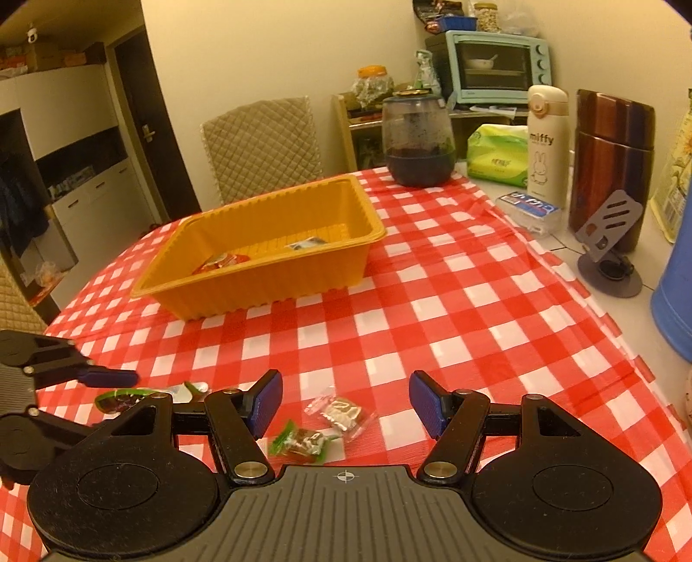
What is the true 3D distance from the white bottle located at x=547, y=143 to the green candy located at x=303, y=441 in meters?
About 0.468 m.
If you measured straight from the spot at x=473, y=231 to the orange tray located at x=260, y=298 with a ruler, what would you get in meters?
About 0.268 m.
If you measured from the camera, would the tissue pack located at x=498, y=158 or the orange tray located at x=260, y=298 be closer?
The orange tray.
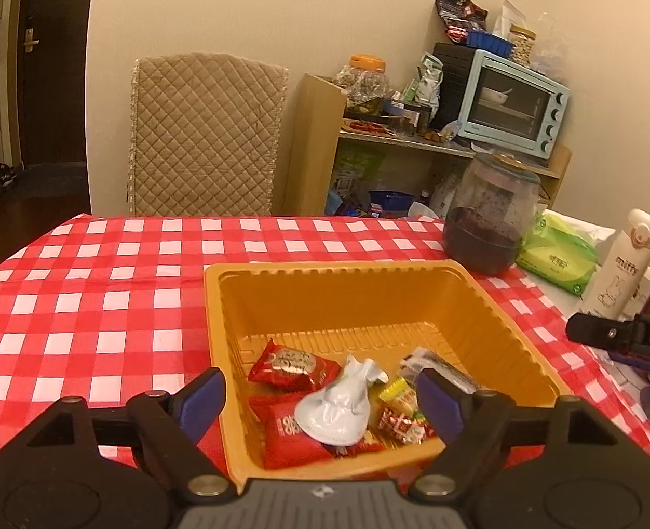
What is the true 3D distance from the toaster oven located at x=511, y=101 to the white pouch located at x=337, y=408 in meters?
About 1.268 m.
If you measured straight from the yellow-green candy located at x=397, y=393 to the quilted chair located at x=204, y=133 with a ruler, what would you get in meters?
About 0.922 m.
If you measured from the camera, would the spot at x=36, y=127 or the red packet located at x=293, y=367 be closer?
The red packet located at x=293, y=367.
